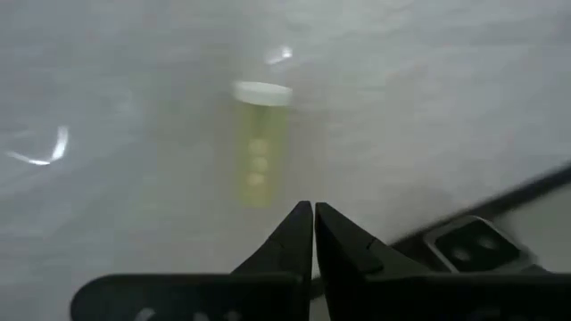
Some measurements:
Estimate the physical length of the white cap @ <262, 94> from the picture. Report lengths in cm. 3.0
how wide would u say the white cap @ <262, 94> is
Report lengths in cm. 1.1
